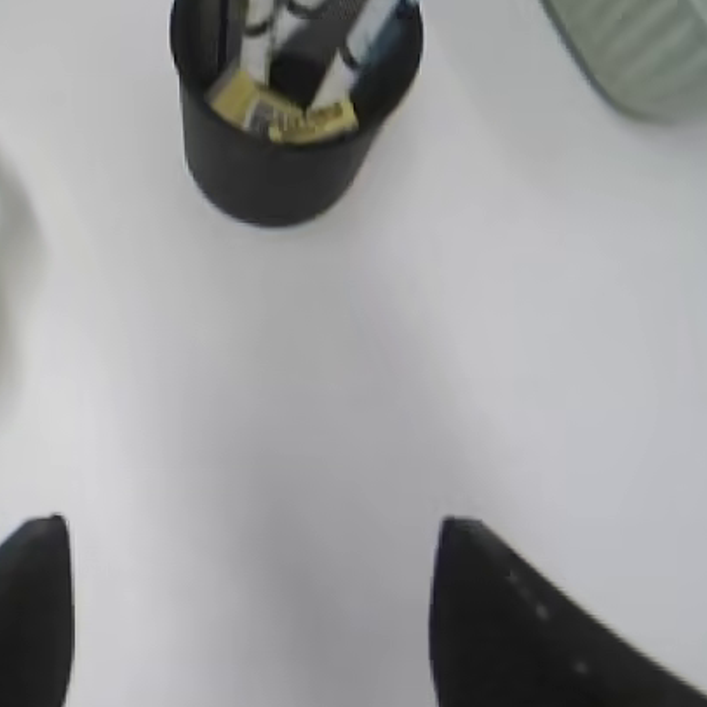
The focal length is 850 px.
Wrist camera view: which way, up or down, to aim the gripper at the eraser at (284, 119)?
Up.
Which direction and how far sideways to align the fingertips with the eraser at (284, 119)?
Right 1.3 centimeters.
